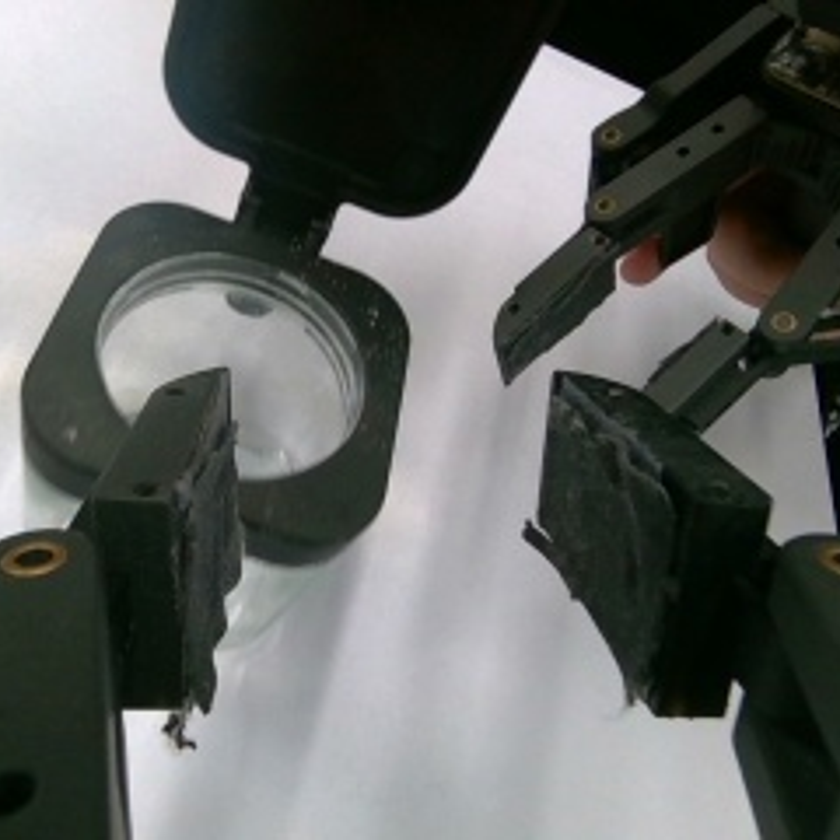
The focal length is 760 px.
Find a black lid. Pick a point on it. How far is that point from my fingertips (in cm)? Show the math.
Where the fingertips would meet: at (382, 433), depth ≈ 11.2 cm
Black lid: at (348, 92), depth ≈ 16.2 cm
Ahead = object depth − fingertip depth = 16.2 − 11.2 = 5.0 cm
Right of the fingertips ≈ -0.3 cm
Down from the fingertips ≈ -7.2 cm
Distance = √(ahead² + right² + down²) = √(5.0² + (-0.3)² + (-7.2)²) = 8.8 cm
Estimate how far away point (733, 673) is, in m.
0.079
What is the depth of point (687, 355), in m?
0.169
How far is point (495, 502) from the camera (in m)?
0.263
